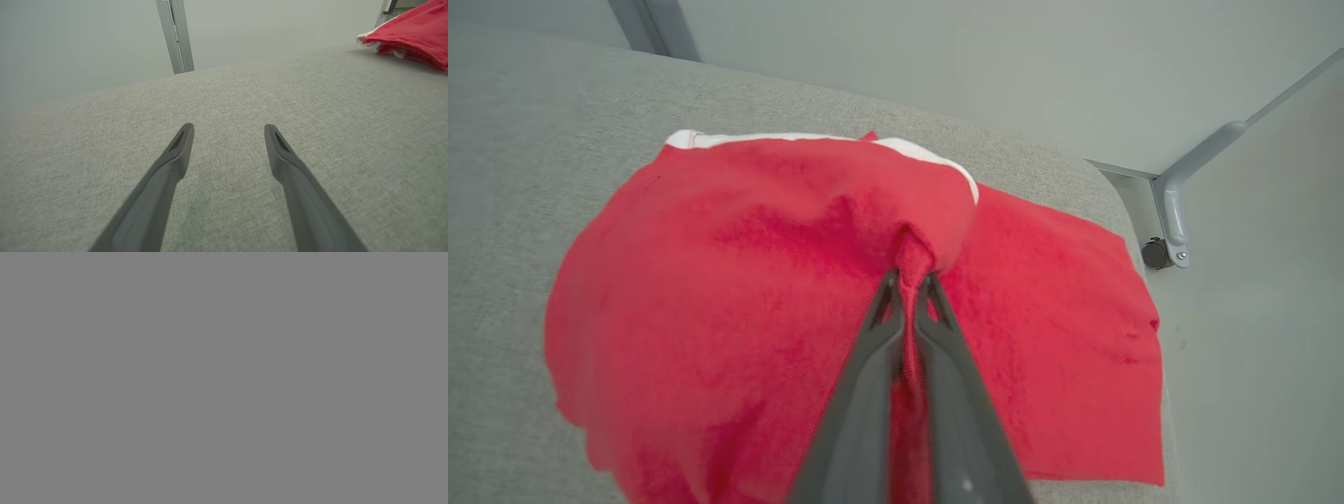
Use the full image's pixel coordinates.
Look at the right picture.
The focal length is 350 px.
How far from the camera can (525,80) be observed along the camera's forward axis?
0.22 meters

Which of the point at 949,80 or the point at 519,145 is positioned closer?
the point at 519,145

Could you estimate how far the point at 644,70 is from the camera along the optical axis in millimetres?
242

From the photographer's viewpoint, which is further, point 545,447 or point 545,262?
point 545,262

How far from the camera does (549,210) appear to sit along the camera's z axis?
179mm

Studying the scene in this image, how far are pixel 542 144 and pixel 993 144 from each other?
29.7cm

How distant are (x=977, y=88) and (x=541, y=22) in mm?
730

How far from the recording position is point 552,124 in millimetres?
203

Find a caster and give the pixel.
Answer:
(1156,255)

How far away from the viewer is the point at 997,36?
498 mm

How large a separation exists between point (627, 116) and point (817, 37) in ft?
1.29

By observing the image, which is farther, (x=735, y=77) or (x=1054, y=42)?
(x=1054, y=42)

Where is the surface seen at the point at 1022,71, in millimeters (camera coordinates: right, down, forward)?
(201, -287, 544)

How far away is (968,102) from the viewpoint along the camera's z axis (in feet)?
2.01

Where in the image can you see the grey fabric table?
(510, 176)

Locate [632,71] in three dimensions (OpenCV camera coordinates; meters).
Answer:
(-0.189, -0.130, 0.239)

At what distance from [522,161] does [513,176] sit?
0.01 m

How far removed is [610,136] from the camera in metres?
0.21

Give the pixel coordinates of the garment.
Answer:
[727,279]

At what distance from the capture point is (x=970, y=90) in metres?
0.59
